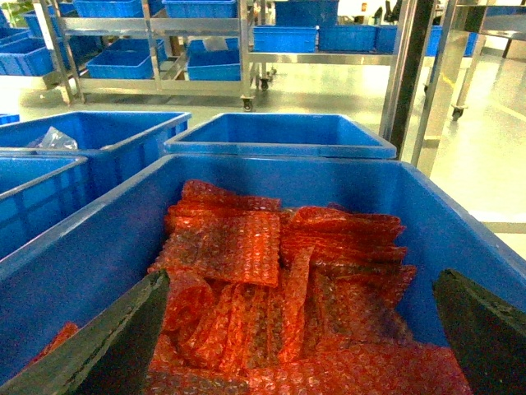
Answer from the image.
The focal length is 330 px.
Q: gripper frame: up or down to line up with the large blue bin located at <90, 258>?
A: In the tool frame, the vertical direction toward the large blue bin located at <90, 258> is down.
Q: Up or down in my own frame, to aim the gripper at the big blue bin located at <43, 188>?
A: To aim directly at the big blue bin located at <43, 188>, the end effector must shift, in its own frame, down.
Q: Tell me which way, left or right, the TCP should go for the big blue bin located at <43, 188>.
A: Left.
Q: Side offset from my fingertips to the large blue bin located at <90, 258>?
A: Roughly 16.5 centimetres left for the large blue bin located at <90, 258>.
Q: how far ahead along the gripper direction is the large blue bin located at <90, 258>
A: It's 14.5 centimetres.
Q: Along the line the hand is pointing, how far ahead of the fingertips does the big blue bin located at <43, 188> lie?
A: Estimated 27.2 centimetres.
